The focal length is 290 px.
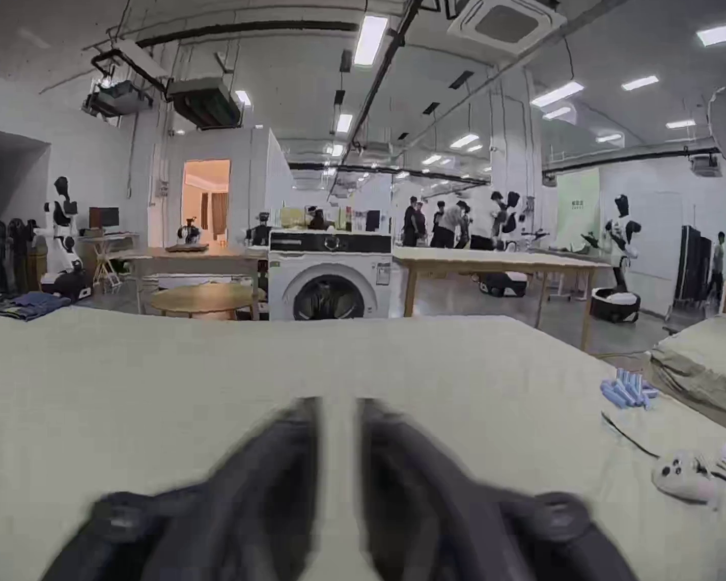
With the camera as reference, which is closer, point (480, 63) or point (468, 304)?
point (468, 304)

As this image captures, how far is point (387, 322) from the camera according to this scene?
94.4 cm

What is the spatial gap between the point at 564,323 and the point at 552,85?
662.5 cm

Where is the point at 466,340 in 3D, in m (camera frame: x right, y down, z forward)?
(0.296, 0.145, 0.789)

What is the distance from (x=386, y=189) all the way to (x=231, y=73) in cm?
528.7

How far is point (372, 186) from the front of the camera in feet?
25.060

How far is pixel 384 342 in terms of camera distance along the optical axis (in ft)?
2.523

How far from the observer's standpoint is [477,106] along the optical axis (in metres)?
6.275

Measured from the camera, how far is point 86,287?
2409 millimetres

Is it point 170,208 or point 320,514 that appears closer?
point 320,514

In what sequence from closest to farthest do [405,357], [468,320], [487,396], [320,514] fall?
[320,514]
[487,396]
[405,357]
[468,320]

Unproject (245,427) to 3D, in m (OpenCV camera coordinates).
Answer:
(-0.170, 0.206, 0.375)

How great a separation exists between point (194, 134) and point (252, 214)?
7.796ft

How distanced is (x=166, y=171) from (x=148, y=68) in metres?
2.700

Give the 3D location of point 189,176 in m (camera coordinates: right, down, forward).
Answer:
(-3.989, -2.622, 5.544)

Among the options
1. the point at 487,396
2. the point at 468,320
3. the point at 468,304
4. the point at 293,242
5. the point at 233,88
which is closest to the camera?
the point at 487,396

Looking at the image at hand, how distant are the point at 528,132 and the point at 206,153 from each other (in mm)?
7329

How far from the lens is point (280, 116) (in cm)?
736.7

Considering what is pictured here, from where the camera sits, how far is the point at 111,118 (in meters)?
3.756

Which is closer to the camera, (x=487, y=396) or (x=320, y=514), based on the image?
(x=320, y=514)

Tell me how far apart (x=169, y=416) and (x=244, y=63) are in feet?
26.063

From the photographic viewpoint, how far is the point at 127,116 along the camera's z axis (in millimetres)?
3916

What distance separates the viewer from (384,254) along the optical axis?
1.354 m
